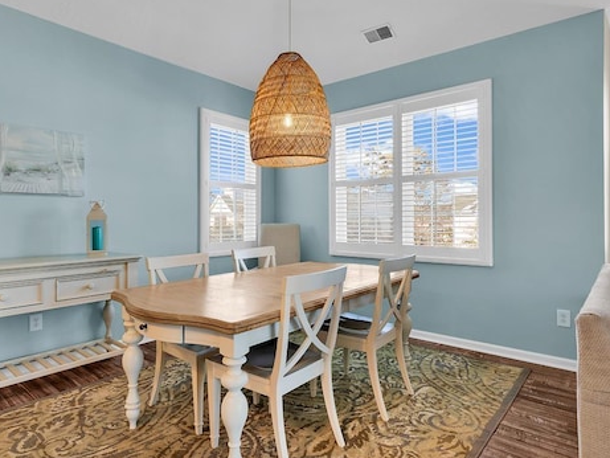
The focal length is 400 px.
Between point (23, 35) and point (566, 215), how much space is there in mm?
4248

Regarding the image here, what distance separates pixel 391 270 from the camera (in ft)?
7.36

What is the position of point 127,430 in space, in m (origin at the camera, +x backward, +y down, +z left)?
(-2.10, 1.08, 0.95)

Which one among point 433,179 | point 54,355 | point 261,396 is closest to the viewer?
point 261,396

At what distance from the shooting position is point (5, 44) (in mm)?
2716

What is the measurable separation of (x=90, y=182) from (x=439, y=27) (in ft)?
10.1

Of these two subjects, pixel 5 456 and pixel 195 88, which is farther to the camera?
pixel 195 88

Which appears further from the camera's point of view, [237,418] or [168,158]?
[168,158]

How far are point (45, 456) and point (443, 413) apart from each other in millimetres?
2094

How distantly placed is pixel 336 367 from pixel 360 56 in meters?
2.76

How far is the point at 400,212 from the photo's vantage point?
12.8 feet

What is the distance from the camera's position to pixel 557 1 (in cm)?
283

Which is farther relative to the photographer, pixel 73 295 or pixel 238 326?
pixel 73 295

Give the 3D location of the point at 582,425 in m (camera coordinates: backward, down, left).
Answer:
(-1.30, 0.63, -0.88)

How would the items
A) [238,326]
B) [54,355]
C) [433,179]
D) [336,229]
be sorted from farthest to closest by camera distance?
[336,229] → [433,179] → [54,355] → [238,326]

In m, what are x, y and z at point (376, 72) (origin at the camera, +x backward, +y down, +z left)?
(-4.03, -1.59, -0.72)

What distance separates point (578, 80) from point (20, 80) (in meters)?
4.11

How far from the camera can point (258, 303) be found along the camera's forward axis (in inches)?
74.3

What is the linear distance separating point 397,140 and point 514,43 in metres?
1.21

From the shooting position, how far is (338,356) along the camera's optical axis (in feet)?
10.7

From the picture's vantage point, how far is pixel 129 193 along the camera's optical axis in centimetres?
345

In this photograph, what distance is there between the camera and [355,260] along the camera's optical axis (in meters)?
4.22

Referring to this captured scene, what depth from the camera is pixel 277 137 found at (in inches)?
86.5
